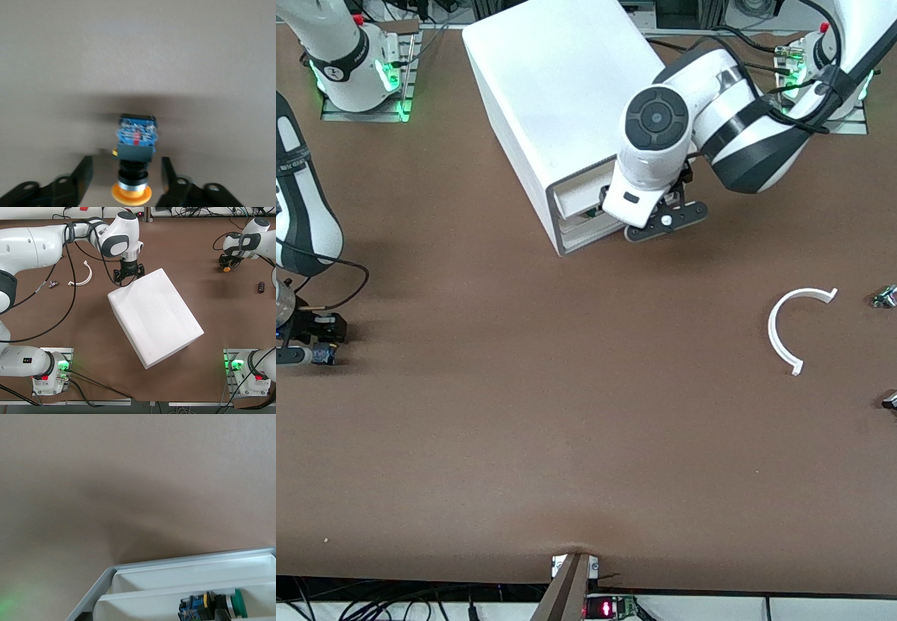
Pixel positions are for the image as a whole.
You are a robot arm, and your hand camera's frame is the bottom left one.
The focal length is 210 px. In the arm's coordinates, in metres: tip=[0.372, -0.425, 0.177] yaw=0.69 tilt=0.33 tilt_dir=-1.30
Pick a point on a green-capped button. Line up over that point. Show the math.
Green-capped button: pixel (238, 603)
Going straight down, the gripper lands at: (177, 533)
Offset right in the image ≈ 0.080 m
Offset up in the image ≈ -0.037 m
Image right, in the arm's axes = (cos(yaw), sin(yaw)) = (cos(0.69), sin(0.69)) = (0.771, 0.637)
Image up, in the arm's axes = (-sin(yaw), cos(yaw)) = (-0.637, 0.771)
Move = offset right · image right + offset up · image up = 0.080 · (0.771, 0.637) + (-0.037) · (-0.637, 0.771) = (0.085, 0.022) m
Target = tip + move = (0.372, -0.425) + (0.085, 0.022) = (0.457, -0.403) m
Distance to move = √(0.085² + 0.022²) = 0.088 m
Lined up already (within 0.02 m)? 0.088 ≥ 0.02, so no
